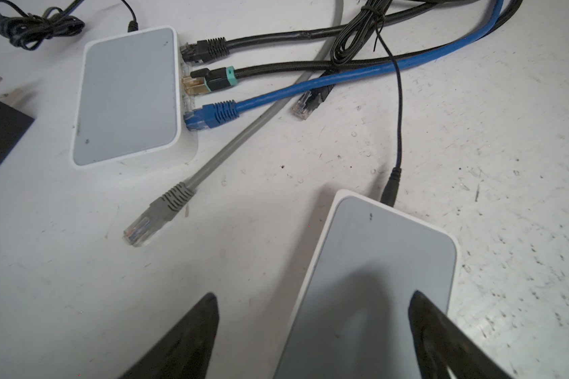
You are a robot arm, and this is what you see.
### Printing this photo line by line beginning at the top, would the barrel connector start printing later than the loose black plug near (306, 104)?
yes

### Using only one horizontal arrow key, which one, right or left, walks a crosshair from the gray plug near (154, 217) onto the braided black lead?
right

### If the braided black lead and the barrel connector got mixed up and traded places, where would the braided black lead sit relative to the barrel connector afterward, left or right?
right

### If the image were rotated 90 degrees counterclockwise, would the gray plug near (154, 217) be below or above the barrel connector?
below

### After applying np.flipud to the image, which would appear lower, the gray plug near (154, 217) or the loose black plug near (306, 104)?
the loose black plug

